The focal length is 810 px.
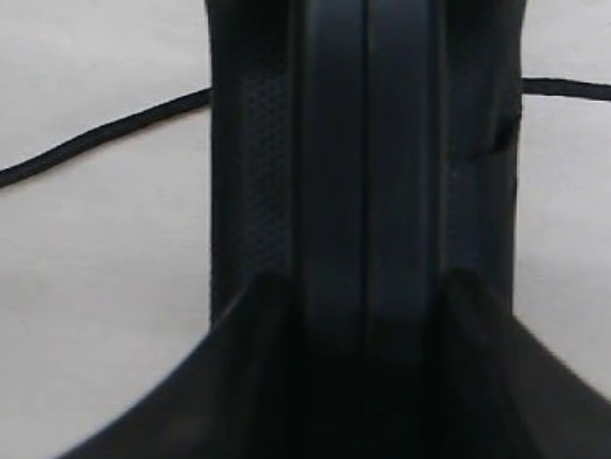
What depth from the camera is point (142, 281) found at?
34.1 cm

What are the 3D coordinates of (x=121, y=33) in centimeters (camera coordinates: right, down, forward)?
(-7.5, -7.9, 32.8)

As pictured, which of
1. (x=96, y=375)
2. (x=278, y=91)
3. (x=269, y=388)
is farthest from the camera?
(x=96, y=375)

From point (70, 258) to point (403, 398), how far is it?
0.259 metres

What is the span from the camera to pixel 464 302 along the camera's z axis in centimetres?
10.4

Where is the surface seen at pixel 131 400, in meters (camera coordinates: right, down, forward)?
(-0.071, 0.069, 0.349)

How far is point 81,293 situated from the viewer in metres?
0.345

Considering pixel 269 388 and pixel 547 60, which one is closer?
pixel 269 388

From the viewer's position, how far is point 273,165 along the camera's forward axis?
0.131 metres

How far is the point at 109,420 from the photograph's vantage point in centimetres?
35.1

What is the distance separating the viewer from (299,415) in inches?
4.38

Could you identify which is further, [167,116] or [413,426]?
[167,116]

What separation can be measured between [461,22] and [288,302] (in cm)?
5.4

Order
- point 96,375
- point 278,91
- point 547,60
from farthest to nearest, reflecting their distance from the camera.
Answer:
point 96,375
point 547,60
point 278,91

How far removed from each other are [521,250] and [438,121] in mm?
223

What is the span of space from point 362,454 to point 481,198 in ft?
0.159

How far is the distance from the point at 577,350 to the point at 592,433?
26.0 centimetres

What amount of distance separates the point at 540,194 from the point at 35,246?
0.206m

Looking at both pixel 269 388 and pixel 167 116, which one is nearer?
pixel 269 388

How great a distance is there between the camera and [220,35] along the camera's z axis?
0.130m

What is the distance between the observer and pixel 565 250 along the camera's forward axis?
0.315 metres

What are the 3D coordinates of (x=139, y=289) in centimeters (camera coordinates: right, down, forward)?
(-6.8, 2.4, 34.2)

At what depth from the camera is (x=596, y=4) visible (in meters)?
0.300
